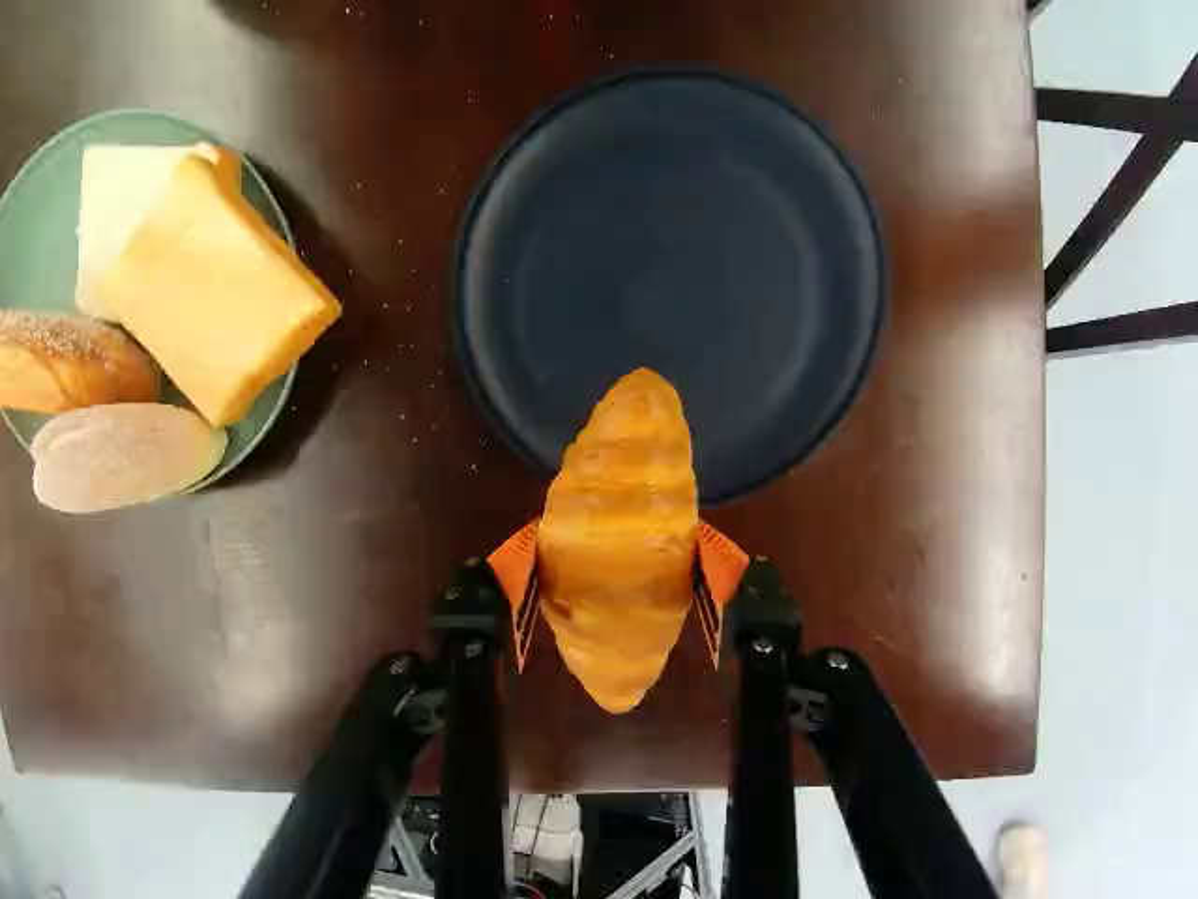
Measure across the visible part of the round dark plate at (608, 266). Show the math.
Actual span: about 25.3 cm
Edge pixels: (463, 236), (879, 322)
Span in the image = sqrt((879 - 463)^2 + (322 - 236)^2) = 425 px
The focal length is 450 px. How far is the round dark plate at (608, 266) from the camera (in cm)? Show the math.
Depth = focal length * actual span / span in the image = 450 * 25.3 / 425 = 26.8 cm
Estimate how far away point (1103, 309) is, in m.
0.924
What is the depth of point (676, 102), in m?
0.258
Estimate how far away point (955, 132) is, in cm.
26.2
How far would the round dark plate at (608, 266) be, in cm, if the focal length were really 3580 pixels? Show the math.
Depth = focal length * actual span / span in the image = 3580 * 25.3 / 425 = 213.1 cm
